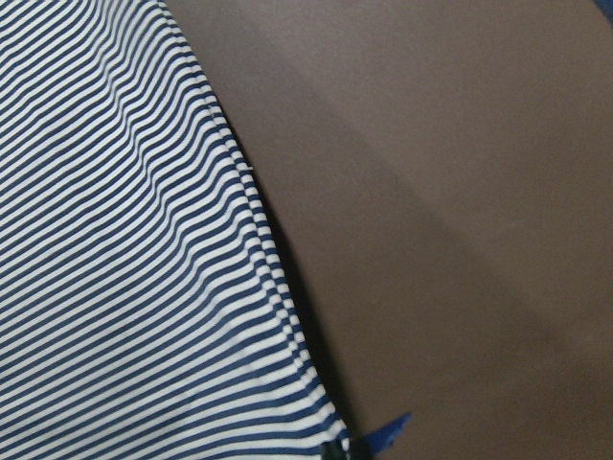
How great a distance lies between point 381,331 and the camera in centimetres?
21.7

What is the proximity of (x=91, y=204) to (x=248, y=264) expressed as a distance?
0.335 feet

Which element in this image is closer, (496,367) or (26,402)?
(496,367)

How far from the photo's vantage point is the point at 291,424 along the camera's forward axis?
195 millimetres

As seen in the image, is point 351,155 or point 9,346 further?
point 9,346

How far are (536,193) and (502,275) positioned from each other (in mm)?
41

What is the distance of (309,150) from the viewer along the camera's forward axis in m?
0.227

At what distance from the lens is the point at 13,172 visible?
255 mm

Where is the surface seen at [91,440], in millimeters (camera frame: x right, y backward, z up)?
(-116, -238, -114)

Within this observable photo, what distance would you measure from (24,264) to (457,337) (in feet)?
0.780

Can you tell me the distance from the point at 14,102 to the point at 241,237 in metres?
0.168

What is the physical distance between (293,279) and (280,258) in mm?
13

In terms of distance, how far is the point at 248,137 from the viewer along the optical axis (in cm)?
23.3

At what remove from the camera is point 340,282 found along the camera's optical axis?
0.222 m

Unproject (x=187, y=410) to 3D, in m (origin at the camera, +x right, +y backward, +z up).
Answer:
(-0.061, -0.223, -0.092)

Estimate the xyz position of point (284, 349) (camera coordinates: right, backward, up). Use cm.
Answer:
(-1.0, -19.7, -5.4)

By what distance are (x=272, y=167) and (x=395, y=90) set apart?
7.2 cm

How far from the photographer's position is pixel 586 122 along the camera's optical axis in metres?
0.201

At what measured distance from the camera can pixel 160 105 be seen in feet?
0.750

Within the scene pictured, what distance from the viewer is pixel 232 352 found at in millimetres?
213

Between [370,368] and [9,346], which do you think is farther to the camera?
[9,346]
